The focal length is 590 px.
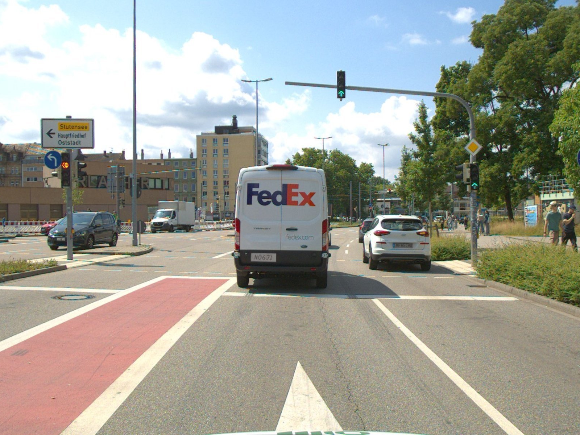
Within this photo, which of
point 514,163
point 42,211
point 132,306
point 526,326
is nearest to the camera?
point 526,326

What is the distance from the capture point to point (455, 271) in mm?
17198

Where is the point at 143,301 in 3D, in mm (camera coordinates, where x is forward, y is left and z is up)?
(10525, 2623, -1436)

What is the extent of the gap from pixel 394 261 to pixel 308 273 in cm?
547

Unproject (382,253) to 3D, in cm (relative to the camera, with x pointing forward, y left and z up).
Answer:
(1718, -273, -101)

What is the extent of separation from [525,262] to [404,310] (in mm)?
4060

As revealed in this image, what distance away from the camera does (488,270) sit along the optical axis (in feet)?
48.0

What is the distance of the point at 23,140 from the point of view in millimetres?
19006

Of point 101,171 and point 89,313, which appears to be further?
point 101,171

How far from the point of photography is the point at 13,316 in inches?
342

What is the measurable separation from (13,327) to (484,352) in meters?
6.07

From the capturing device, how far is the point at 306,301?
35.0ft

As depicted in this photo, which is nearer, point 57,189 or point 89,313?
point 89,313

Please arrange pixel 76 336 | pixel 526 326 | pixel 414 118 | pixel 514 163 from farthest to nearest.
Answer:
1. pixel 514 163
2. pixel 414 118
3. pixel 526 326
4. pixel 76 336

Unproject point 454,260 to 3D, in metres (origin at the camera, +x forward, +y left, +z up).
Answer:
(21.21, -5.97, -1.48)

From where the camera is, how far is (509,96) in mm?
52833

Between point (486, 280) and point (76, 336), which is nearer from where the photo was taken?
point (76, 336)

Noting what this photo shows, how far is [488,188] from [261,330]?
148 ft

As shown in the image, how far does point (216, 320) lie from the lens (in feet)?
28.6

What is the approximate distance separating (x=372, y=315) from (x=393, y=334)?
146cm

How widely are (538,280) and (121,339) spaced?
8.19m

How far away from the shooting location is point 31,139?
19.0 metres

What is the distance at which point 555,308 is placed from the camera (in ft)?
32.6
